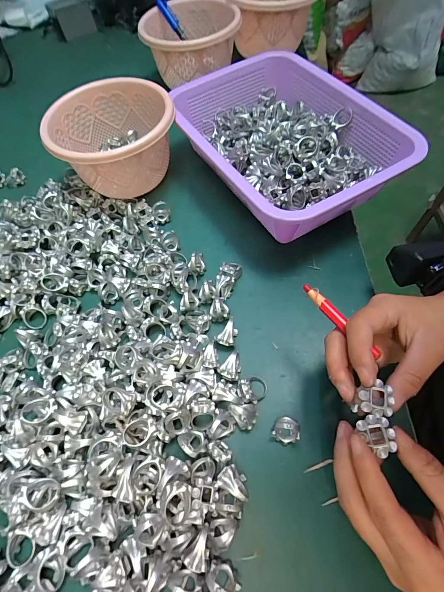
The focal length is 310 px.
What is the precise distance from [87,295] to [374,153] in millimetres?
360

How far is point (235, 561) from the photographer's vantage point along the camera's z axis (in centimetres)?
22.3

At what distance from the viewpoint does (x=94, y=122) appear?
41.6 cm

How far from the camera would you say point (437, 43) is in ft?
5.19

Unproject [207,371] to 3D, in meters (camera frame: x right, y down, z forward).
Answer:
(-0.012, 0.066, 0.275)

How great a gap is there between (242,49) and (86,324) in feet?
1.81

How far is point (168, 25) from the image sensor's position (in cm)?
50.3

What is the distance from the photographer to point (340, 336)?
8.58 inches

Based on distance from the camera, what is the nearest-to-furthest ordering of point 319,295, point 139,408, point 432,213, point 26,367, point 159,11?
point 319,295 < point 139,408 < point 26,367 < point 159,11 < point 432,213

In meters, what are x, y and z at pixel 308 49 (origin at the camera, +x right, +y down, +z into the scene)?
(0.501, -1.432, 1.810)

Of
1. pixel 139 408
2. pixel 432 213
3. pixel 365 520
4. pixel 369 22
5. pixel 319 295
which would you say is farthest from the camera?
pixel 369 22

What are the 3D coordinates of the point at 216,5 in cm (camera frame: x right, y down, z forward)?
(-0.9, -47.5, 51.0)

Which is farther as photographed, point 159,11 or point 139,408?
point 159,11

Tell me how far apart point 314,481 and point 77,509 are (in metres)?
0.18

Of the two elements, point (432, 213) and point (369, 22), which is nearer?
point (432, 213)

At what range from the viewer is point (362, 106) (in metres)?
0.36

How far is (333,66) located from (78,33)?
186.1cm

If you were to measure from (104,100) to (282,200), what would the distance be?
271 mm

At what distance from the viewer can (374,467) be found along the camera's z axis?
168mm

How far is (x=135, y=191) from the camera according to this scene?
0.39 m

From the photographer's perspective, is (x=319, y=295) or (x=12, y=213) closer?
(x=319, y=295)

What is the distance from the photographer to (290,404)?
271 mm

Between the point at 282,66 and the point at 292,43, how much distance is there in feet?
0.66
